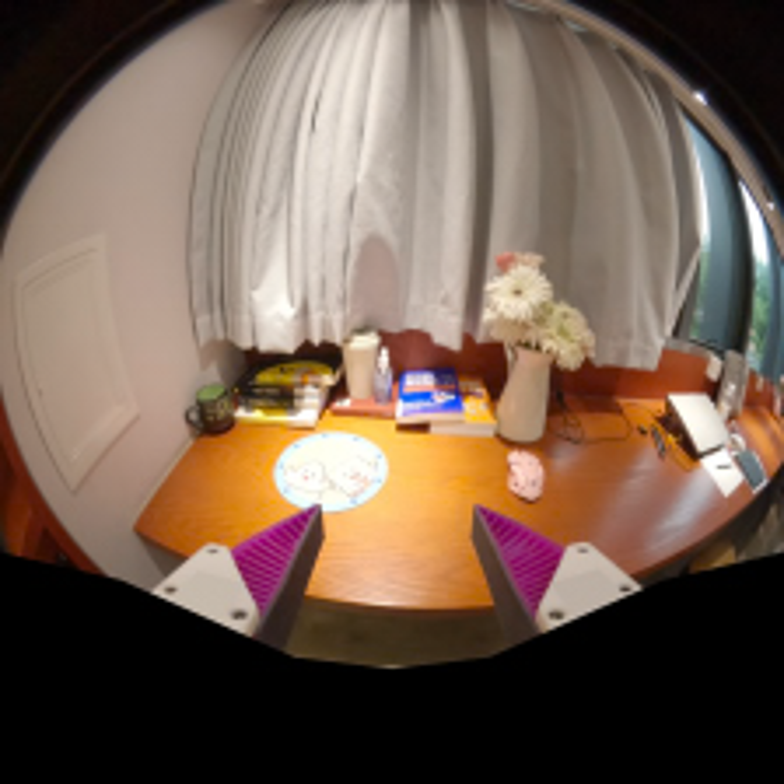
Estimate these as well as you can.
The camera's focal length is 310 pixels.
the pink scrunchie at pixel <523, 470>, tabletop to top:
0.038 m
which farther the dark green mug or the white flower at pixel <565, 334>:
the dark green mug
